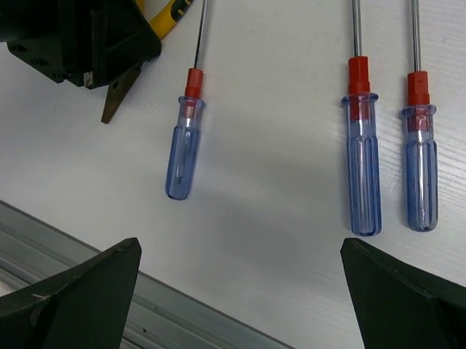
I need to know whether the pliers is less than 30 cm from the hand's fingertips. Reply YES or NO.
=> YES
